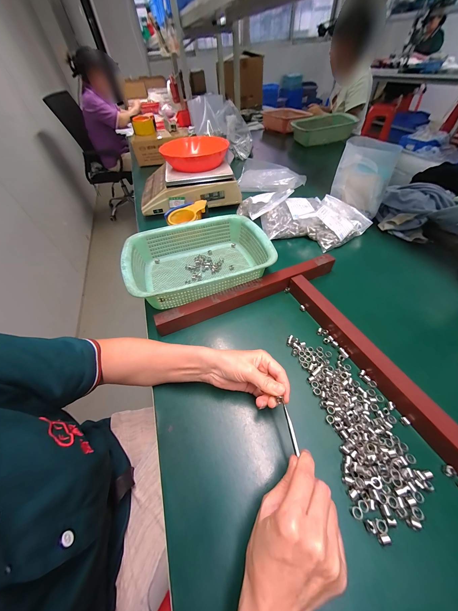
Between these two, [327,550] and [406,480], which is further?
[406,480]

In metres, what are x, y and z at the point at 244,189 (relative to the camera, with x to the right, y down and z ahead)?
(0.060, -0.449, 0.783)

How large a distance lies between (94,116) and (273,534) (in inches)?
104.11

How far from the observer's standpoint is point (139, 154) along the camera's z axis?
100.1 centimetres

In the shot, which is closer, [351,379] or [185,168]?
[351,379]

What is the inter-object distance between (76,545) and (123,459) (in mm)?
249

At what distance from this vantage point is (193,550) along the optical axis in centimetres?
21.7

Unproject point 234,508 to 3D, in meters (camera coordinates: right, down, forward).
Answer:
(0.006, 0.236, 0.233)

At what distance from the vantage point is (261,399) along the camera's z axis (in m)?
0.250

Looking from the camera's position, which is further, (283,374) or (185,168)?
(185,168)

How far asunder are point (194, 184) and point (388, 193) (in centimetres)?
56.5

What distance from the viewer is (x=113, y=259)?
2.489 m

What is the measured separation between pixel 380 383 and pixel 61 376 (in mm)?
436

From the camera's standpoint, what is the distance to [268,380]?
25.3 cm

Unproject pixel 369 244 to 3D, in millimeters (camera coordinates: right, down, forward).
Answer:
(395, -171, 567)

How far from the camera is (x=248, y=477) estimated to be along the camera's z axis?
0.816ft

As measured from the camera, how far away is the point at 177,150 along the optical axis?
0.705 metres

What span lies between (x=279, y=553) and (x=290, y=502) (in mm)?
33

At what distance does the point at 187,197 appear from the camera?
25.11 inches

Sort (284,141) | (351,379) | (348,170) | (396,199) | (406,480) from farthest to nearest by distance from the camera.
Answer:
(284,141) → (396,199) → (348,170) → (351,379) → (406,480)

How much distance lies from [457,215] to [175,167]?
752 millimetres

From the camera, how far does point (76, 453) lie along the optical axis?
206mm

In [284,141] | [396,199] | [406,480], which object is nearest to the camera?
[406,480]
